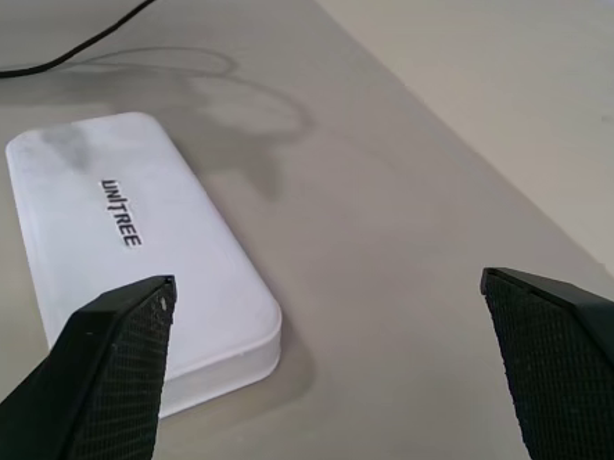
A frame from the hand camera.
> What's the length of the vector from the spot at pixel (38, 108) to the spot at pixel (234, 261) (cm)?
21.3 cm
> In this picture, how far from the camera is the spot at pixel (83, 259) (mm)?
225 mm
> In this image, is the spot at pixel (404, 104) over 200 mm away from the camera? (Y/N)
Y
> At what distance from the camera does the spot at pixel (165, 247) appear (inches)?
9.1 in
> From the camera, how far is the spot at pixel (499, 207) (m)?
0.302 m
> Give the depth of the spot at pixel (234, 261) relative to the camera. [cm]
22.0 cm
